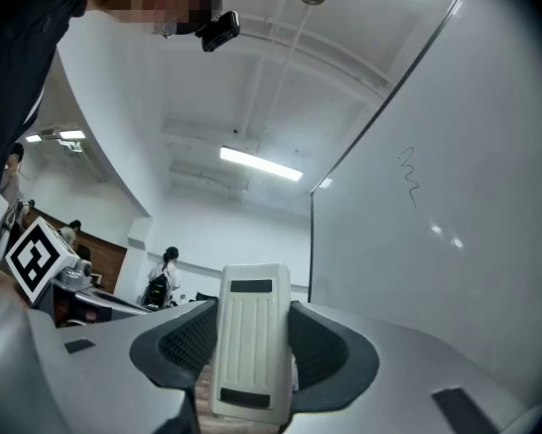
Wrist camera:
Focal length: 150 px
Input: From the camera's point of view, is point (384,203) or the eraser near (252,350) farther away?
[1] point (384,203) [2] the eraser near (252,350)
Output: 1
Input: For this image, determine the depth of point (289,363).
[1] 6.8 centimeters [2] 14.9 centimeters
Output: 1
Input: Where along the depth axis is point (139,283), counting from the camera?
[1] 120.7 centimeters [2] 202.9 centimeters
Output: 2
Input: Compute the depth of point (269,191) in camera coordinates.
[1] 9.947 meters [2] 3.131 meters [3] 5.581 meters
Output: 2
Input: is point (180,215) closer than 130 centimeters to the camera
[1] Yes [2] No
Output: 2
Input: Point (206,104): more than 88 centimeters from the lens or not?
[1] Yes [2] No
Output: 1
